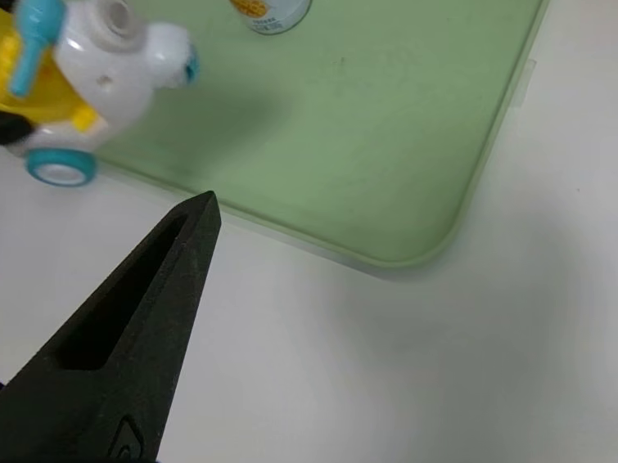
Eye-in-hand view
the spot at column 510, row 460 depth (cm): 22
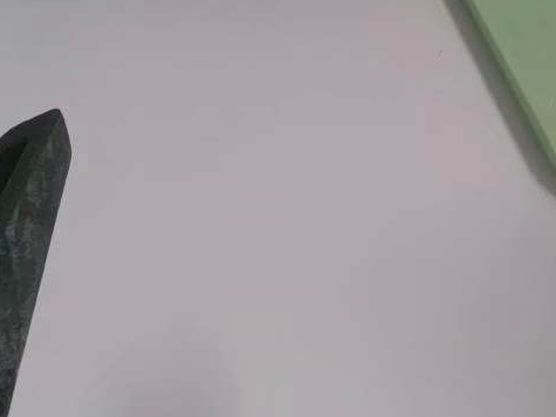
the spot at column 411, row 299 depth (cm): 32
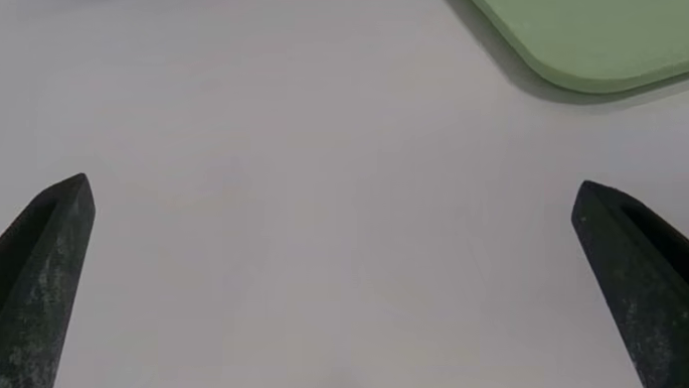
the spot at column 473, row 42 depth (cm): 34
